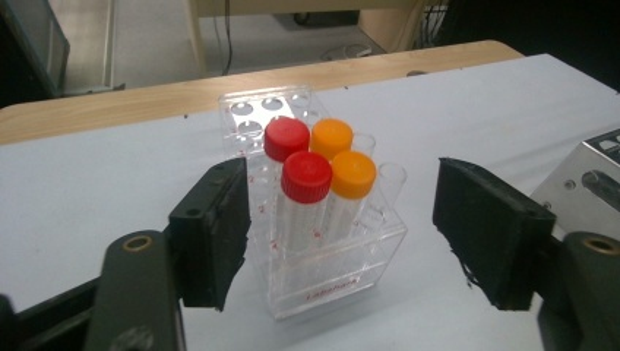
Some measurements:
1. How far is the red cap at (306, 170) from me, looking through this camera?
0.127 m
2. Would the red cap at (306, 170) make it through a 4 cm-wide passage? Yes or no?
Yes
